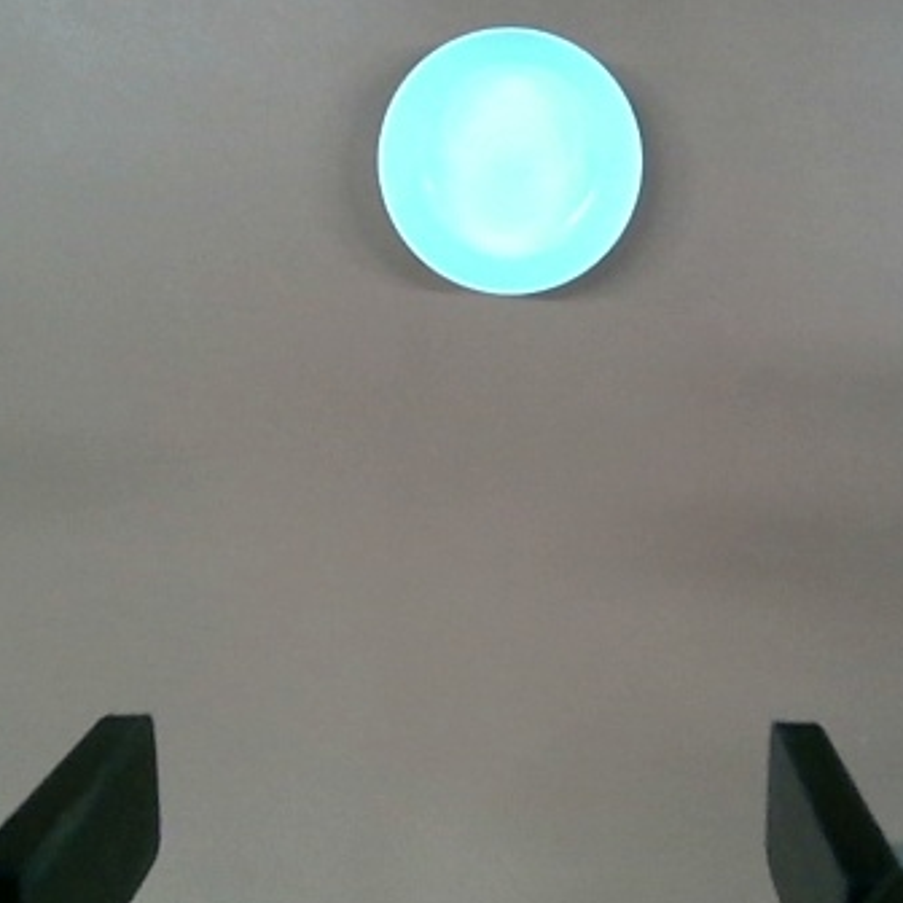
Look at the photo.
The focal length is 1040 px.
Please check if the light blue bowl seen at (509, 135)'s width goes beyond 5 centimetres. Write 1 for yes and 0 for no. -> 1
